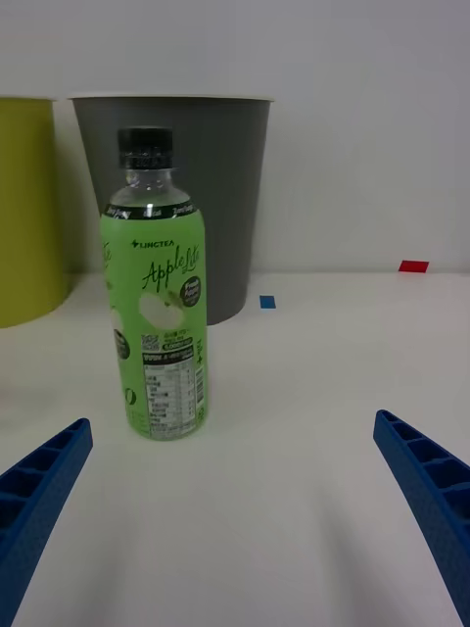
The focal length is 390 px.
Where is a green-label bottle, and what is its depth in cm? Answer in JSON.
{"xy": [152, 242], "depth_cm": 21.4}
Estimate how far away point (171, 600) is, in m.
0.19
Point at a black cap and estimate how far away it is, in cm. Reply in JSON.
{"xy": [134, 147], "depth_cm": 20.5}
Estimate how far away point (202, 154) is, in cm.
34.5
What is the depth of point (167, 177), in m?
0.22
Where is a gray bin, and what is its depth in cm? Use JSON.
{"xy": [219, 155], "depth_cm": 35.3}
